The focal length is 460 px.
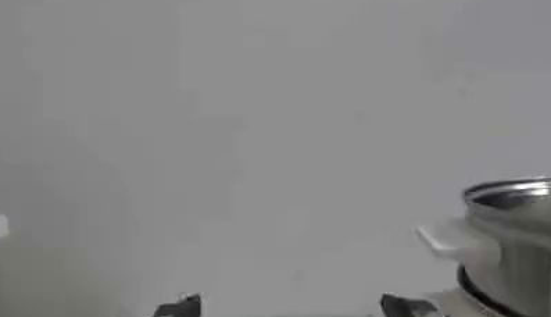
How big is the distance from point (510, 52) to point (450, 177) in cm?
18.5

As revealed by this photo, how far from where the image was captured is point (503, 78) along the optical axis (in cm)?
64.4

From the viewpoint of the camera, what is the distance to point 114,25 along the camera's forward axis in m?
0.66

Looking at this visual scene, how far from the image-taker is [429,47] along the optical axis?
0.65m

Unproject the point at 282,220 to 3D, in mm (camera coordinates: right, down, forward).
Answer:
(10, 93, 683)

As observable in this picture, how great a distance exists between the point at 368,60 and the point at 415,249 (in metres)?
0.28

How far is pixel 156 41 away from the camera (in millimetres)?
662

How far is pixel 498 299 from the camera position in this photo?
31.9 centimetres

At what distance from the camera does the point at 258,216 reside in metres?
0.68

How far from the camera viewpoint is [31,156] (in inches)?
27.11

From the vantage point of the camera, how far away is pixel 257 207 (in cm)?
68.3

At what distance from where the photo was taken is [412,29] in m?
0.64

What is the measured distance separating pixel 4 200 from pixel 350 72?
558 mm

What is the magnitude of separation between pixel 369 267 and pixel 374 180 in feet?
0.44

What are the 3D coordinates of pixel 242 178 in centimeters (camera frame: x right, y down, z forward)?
(-5.0, 3.1, 67.9)

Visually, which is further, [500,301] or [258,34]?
[258,34]

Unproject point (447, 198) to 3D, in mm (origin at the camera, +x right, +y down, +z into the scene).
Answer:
(249, 58, 666)

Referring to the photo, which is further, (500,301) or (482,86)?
(482,86)

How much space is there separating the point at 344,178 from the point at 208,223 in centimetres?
21.4

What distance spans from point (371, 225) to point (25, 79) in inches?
21.78
